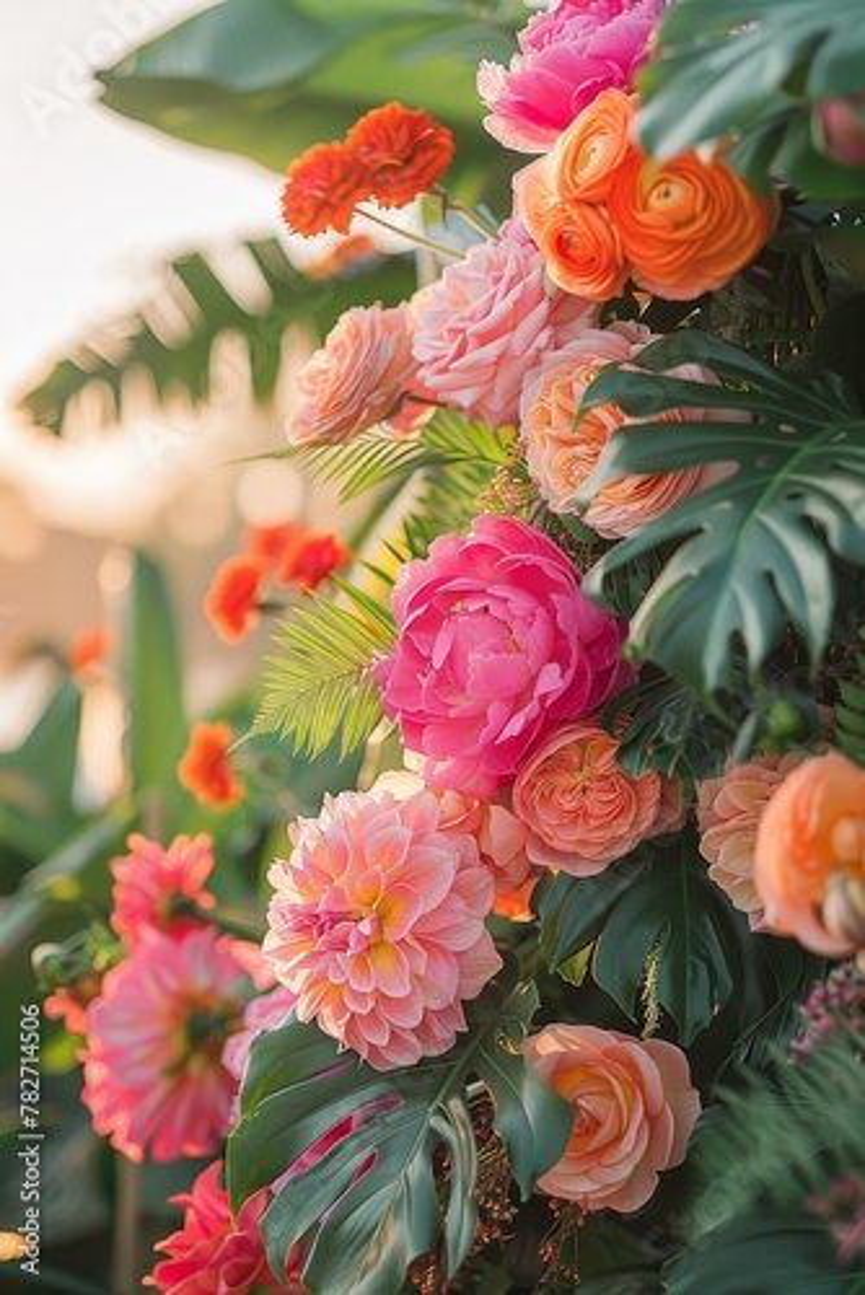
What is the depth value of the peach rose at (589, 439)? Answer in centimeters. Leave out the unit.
113.0
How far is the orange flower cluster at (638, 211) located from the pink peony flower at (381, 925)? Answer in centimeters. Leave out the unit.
33.1
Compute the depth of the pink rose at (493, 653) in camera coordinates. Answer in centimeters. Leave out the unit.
113.6
